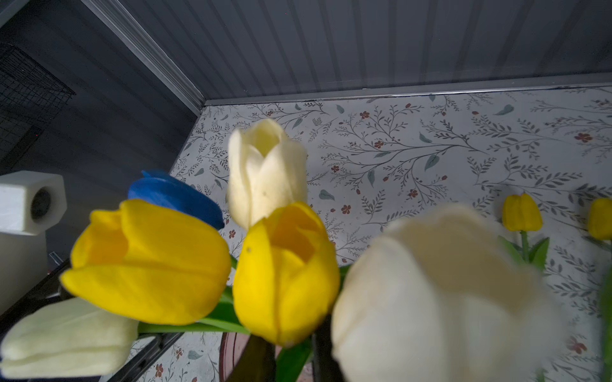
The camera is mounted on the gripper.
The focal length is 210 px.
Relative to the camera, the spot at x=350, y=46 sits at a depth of 39.9cm.
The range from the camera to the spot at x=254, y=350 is 6.4cm.
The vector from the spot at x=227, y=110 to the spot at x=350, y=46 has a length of 37.7cm.
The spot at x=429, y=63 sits 38.0cm from the camera.
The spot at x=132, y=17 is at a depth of 51.5cm.
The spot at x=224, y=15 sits 43.3cm from the camera.
